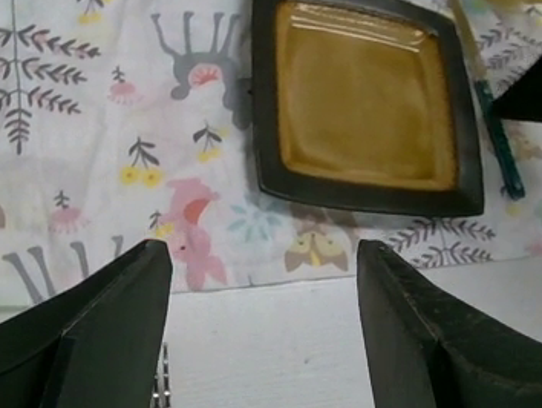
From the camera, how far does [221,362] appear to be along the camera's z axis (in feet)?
1.268

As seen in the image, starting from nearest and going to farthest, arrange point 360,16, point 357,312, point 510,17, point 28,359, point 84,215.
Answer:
point 28,359
point 84,215
point 357,312
point 360,16
point 510,17

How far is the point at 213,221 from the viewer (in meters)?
0.414

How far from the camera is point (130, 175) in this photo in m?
0.404

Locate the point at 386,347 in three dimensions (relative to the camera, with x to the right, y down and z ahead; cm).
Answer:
(2.1, 2.6, 10.9)

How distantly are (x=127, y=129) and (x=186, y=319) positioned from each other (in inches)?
5.35

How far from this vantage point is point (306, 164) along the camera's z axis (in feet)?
1.476

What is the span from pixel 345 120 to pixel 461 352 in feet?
1.346

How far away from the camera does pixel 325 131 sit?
18.36 inches

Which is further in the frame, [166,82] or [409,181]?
[409,181]

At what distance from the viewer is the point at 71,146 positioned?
397mm

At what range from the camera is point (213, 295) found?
399 mm

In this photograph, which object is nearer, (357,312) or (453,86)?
(357,312)

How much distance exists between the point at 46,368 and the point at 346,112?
424 millimetres

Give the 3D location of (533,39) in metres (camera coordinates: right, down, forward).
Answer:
(0.265, -0.166, 0.592)

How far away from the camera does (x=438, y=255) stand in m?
0.471

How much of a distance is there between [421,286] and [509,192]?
1.470 ft
